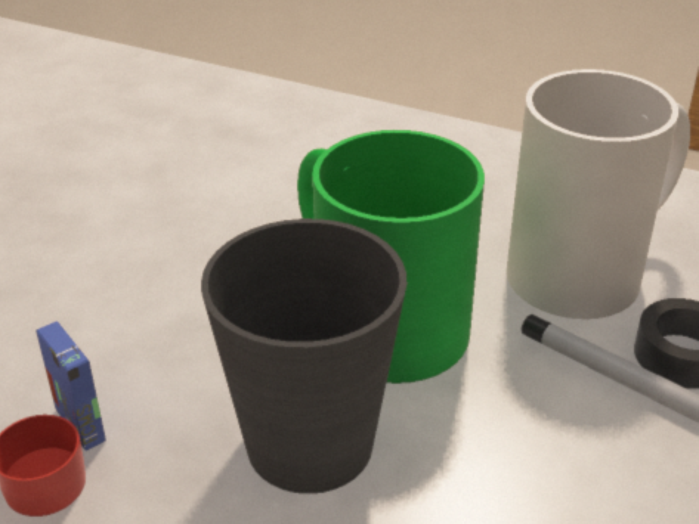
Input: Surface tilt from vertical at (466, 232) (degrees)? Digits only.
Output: 0
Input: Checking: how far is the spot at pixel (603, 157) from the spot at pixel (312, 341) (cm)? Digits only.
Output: 19.0
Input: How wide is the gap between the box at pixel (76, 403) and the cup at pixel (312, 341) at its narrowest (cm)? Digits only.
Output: 6.1
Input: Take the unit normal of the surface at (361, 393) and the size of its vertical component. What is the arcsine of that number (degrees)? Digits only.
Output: 7
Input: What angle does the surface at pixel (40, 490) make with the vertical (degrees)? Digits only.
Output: 1
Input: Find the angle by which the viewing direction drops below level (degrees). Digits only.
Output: 38
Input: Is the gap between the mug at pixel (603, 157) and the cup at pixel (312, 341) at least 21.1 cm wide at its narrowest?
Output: nope
